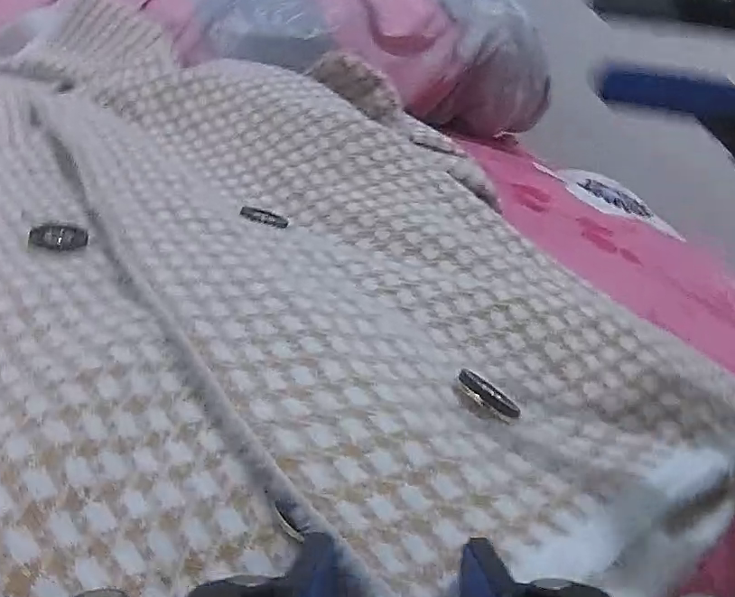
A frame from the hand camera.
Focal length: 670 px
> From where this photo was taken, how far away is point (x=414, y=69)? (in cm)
76.9 cm, roughly.
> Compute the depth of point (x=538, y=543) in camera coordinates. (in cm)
18.4 cm or so.
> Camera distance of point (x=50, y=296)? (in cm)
It's 23.0 cm away.
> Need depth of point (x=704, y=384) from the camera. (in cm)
Close to 28.6 cm.
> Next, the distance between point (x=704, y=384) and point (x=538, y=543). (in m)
I'd say 0.153 m.
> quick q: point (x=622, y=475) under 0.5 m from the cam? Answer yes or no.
yes
